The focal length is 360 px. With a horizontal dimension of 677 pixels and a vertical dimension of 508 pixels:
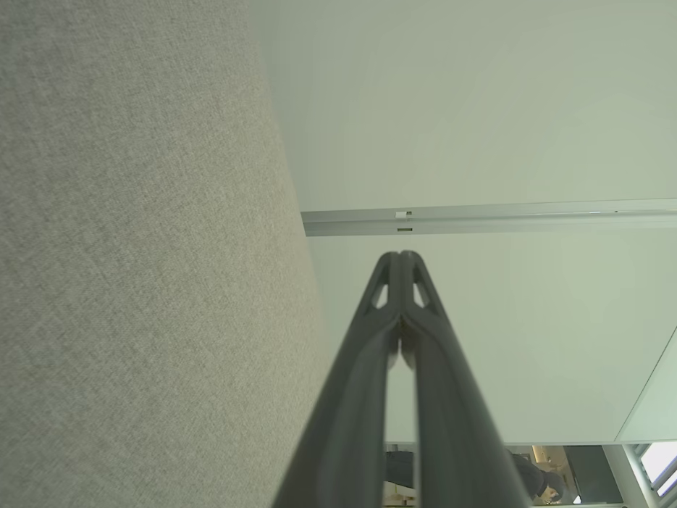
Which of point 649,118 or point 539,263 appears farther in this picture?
point 539,263

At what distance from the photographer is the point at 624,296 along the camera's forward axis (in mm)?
764

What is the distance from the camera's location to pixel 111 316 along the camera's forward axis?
0.18 metres

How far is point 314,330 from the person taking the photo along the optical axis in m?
0.48

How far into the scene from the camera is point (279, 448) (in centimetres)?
35.5

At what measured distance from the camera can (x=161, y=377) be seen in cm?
21.5

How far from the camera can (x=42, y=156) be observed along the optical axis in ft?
0.50

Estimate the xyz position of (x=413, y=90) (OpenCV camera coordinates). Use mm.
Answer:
(136, -297, 604)

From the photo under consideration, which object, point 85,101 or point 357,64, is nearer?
point 85,101

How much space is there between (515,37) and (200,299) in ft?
2.00

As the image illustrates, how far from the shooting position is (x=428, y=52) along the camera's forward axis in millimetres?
564

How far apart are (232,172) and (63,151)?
137 mm

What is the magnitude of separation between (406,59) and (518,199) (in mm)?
357

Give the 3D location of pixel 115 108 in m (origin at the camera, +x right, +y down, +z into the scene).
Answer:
(-0.111, -0.074, 0.187)

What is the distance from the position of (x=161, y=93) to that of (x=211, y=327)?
153 millimetres

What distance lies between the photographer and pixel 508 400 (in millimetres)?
1066

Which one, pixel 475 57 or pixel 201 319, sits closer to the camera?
pixel 201 319

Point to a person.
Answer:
[540, 483]
